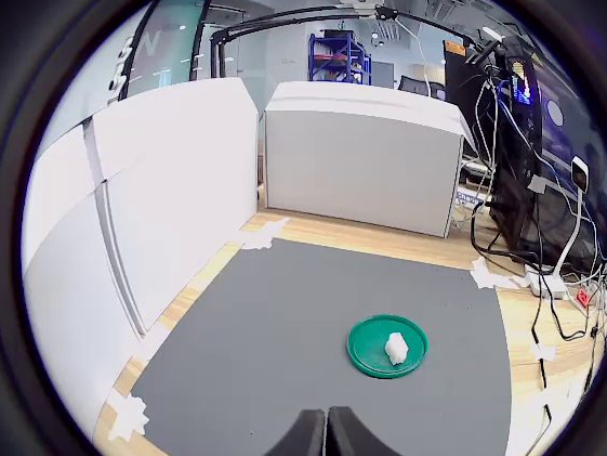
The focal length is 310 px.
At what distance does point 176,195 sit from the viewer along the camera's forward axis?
333 millimetres

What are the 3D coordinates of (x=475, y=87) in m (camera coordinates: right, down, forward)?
(0.341, -0.302, 0.441)

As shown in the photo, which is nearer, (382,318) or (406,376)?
(406,376)

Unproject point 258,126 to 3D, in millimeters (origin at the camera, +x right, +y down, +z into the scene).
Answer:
(-81, -178, 498)

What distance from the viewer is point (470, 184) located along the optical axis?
75.3 centimetres

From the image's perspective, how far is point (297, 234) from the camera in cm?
50.2

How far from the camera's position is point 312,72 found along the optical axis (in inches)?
122.86

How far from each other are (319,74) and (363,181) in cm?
324.8

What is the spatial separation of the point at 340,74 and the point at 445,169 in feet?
10.511

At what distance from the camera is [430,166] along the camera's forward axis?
44.3cm

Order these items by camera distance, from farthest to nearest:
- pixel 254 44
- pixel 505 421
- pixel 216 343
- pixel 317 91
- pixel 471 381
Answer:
1. pixel 254 44
2. pixel 317 91
3. pixel 216 343
4. pixel 471 381
5. pixel 505 421

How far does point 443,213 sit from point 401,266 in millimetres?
135

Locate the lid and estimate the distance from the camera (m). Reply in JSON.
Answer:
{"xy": [368, 353], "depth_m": 0.279}

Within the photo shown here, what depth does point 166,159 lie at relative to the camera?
0.297 meters

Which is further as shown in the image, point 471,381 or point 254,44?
point 254,44

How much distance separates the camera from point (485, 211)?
1.974ft

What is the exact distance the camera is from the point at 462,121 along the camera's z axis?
41.4 cm

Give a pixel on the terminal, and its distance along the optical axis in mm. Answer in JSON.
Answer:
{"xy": [395, 349], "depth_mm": 268}

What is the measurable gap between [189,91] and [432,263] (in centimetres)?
42.3
